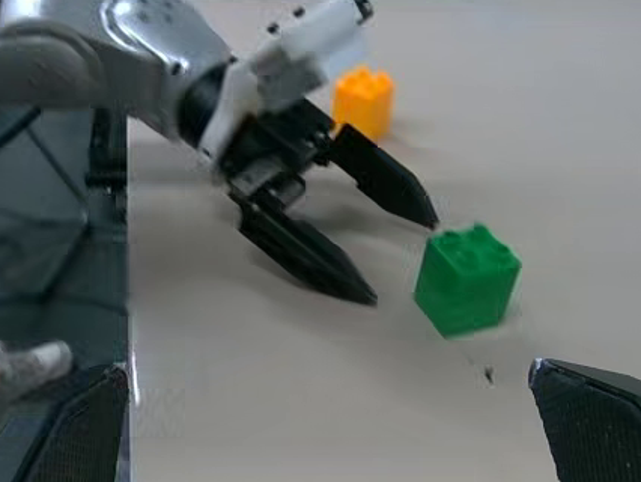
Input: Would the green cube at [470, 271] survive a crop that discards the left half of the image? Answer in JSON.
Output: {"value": "yes"}
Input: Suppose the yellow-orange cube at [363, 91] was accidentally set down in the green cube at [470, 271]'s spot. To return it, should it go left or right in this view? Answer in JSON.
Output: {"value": "left"}
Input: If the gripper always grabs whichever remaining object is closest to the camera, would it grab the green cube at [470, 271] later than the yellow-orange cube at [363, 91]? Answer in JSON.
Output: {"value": "no"}
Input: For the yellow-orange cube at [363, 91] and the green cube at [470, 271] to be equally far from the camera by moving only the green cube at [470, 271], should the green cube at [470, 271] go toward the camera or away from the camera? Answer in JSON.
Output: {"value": "away from the camera"}
